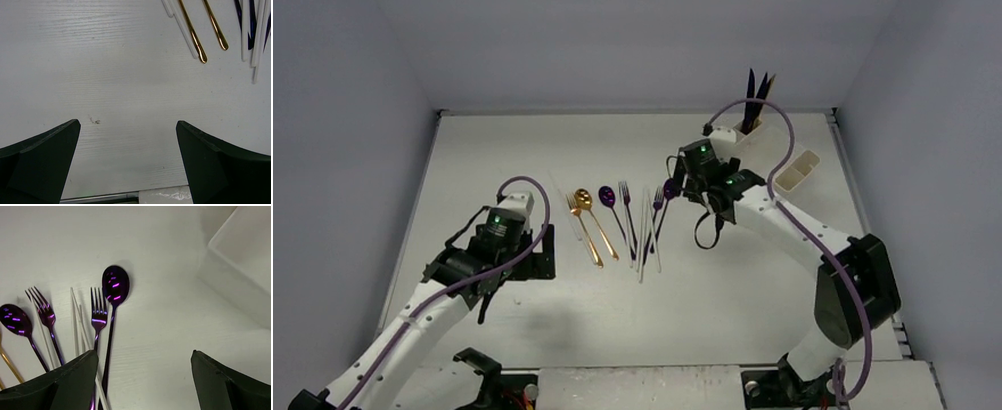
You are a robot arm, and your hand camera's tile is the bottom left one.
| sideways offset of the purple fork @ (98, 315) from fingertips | left 6 cm |
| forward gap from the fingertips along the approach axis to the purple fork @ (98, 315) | 12 cm |
